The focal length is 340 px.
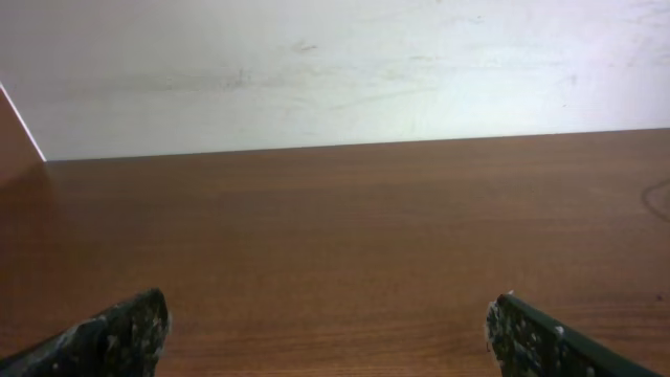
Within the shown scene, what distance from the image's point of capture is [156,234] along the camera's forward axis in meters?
0.425

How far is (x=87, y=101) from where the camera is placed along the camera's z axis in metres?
0.593

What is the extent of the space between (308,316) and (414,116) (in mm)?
425

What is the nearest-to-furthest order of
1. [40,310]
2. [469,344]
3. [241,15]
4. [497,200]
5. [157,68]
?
[469,344] < [40,310] < [497,200] < [241,15] < [157,68]

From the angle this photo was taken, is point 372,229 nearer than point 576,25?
Yes

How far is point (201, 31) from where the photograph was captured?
53.8 cm

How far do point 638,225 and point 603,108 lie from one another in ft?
1.038

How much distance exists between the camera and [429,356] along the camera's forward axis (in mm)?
263

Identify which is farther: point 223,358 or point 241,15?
point 241,15

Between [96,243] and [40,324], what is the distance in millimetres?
121

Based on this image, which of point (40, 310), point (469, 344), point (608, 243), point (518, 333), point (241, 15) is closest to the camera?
point (518, 333)

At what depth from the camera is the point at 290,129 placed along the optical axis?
0.620 metres

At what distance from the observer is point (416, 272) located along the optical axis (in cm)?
34.1

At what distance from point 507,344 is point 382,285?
247mm

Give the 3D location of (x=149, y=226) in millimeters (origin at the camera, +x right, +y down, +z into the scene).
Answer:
(-243, 48, 440)

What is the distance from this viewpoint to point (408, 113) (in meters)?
0.606

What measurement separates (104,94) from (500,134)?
2.340ft

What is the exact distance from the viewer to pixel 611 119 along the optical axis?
2.001 ft

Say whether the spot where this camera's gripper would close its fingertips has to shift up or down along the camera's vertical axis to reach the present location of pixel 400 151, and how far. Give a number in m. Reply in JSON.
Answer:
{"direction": "up", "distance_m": 0.100}

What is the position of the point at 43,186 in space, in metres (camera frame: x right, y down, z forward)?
(-0.486, -0.004, 0.559)

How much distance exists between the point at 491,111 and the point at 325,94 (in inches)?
11.71

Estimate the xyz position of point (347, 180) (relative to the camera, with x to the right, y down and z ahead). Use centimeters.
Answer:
(1.7, -1.3, 51.5)

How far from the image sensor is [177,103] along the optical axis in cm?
59.5

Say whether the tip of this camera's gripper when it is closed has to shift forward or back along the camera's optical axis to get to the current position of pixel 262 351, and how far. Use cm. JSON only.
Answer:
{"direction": "forward", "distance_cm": 18.0}

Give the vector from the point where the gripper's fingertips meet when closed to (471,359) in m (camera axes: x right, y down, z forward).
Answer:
(0.105, 0.097, 0.163)

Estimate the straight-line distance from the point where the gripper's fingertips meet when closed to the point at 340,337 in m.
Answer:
0.207
